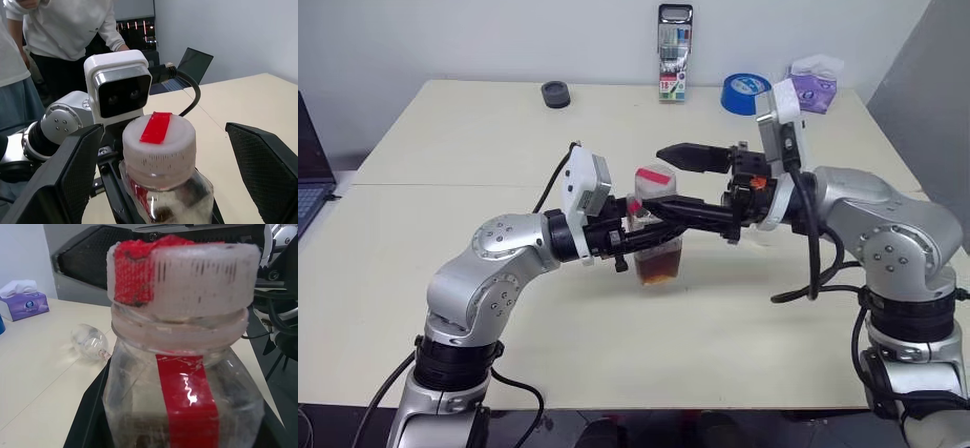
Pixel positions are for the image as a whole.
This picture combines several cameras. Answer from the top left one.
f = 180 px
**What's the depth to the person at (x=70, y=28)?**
Roughly 0.966 m

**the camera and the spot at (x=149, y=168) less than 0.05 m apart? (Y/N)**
N

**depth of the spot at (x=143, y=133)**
Roughly 0.091 m

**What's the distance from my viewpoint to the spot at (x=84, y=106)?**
Roughly 0.223 m

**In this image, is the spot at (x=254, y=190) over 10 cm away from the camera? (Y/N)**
N

